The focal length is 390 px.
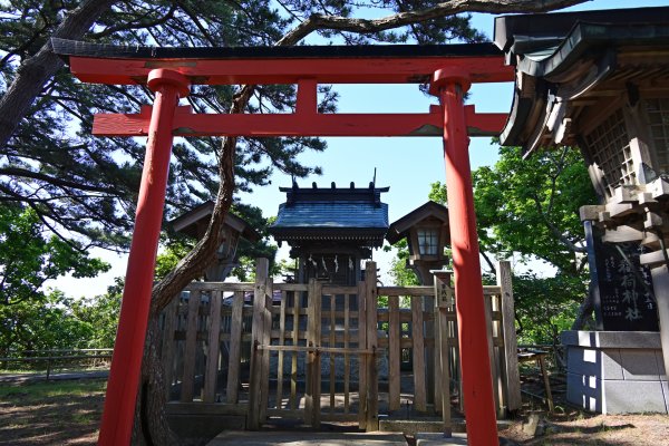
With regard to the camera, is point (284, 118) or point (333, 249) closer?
point (284, 118)

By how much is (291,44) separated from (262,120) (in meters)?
1.79

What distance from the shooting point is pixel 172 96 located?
13.2 feet

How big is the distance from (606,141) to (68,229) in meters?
12.4

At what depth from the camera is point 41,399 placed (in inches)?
321

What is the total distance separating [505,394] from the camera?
5.77 metres

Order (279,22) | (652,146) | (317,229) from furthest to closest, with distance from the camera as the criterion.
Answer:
(317,229), (279,22), (652,146)

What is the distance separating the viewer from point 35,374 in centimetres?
1442

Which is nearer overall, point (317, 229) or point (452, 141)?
point (452, 141)

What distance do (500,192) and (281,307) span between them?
12.1m

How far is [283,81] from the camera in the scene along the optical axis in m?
4.35

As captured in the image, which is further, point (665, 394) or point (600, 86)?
point (665, 394)

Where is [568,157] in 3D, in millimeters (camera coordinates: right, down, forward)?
(8250, -2304, 13914)

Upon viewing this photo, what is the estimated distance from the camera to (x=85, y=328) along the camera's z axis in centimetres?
2119

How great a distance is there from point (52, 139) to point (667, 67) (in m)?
11.0

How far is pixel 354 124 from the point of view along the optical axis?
3930 millimetres

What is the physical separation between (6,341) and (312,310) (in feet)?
65.2

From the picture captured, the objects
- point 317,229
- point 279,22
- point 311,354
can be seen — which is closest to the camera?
point 311,354

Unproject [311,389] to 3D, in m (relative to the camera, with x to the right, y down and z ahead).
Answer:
(-0.33, 2.39, 5.64)

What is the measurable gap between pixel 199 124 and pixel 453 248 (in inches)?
109

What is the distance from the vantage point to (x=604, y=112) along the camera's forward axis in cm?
321

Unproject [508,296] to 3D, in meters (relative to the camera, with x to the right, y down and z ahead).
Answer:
(2.63, 1.10, 5.93)

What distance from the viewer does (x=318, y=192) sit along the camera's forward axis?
14.7 metres
